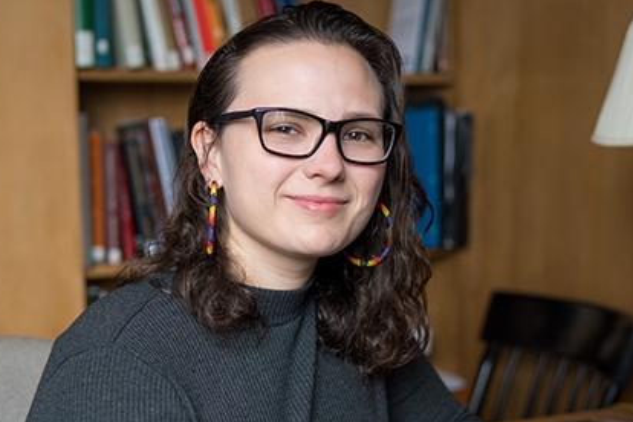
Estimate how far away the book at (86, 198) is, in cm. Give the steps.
Edge pixels: (83, 111), (86, 267)
Physical size ≈ 35.9 cm
Size in pixels = √((86 - 83)² + (267 - 111)²) = 156 px
Focal length ≈ 990 px
Distance = focal length · physical size / size in pixels = 990 · 35.9 / 156 = 227.8 cm
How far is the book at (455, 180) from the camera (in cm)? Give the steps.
Edge pixels: (459, 110), (455, 250)
Physical size ≈ 37.2 cm
Size in pixels = √((459 - 455)² + (250 - 110)²) = 140 px
Distance = focal length · physical size / size in pixels = 990 · 37.2 / 140 = 263.1 cm
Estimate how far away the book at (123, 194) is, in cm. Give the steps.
Edge pixels: (117, 142), (126, 262)
Physical size ≈ 28.6 cm
Size in pixels = √((126 - 117)² + (262 - 142)²) = 120 px
Distance = focal length · physical size / size in pixels = 990 · 28.6 / 120 = 235.9 cm
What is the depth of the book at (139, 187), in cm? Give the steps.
Edge pixels: (133, 120), (154, 245)
Physical size ≈ 29.8 cm
Size in pixels = √((154 - 133)² + (245 - 120)²) = 127 px
Distance = focal length · physical size / size in pixels = 990 · 29.8 / 127 = 232.3 cm
